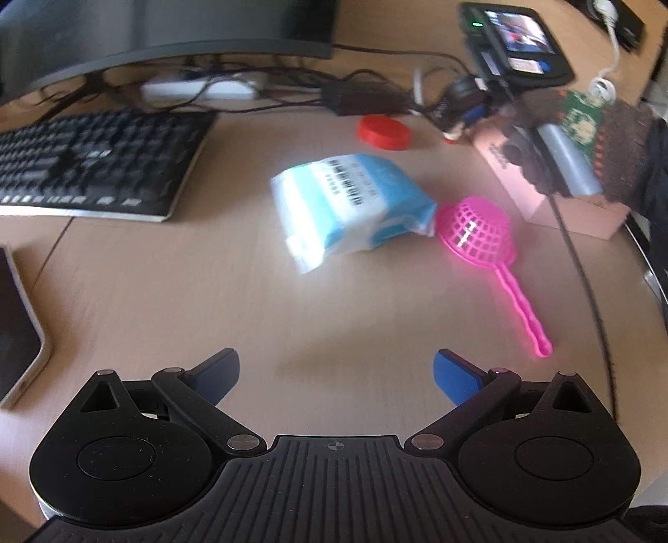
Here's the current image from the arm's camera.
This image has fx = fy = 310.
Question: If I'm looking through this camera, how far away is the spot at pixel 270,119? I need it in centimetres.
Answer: 33.4 centimetres

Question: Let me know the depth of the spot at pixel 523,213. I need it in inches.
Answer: 11.9 inches

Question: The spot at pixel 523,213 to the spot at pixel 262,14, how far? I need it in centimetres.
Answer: 35.4 centimetres

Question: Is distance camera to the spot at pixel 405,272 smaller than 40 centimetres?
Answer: Yes

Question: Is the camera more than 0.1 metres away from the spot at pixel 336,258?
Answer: Yes

